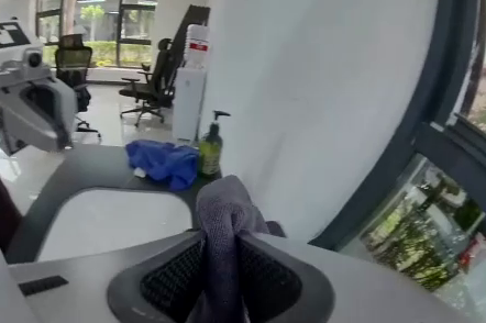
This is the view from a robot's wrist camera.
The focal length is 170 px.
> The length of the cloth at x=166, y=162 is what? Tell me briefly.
Around 180 millimeters, longest side.
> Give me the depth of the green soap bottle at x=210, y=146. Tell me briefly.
Roughly 411 millimeters.
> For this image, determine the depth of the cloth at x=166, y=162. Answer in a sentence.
The cloth at x=166, y=162 sits about 411 millimeters away.
